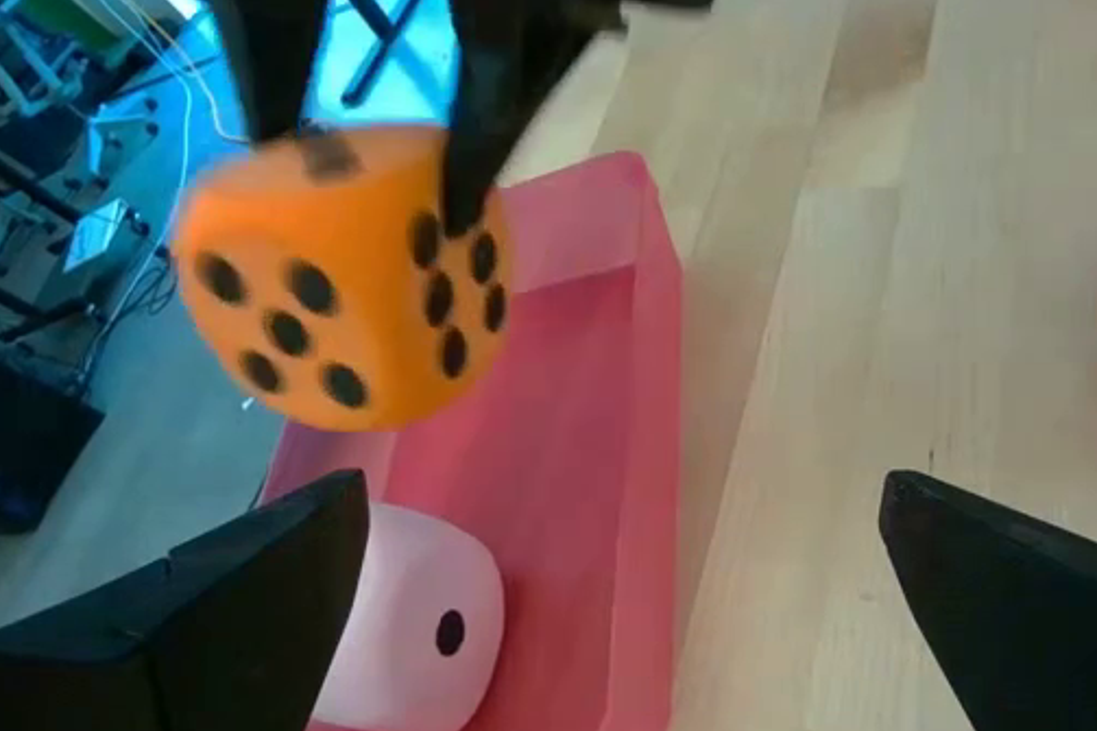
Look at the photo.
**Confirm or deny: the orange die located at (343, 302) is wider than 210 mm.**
No

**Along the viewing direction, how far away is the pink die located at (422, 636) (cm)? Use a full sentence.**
From the lens, the pink die located at (422, 636) is about 26.0 cm away.

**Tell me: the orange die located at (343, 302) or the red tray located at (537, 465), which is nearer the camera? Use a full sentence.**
Comparing how far the orange die located at (343, 302) and the red tray located at (537, 465) are from the camera, the nearer is the orange die.

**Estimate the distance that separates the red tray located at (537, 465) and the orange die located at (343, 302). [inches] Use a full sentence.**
The estimated distance from the orange die located at (343, 302) to the red tray located at (537, 465) is 7.1 in.

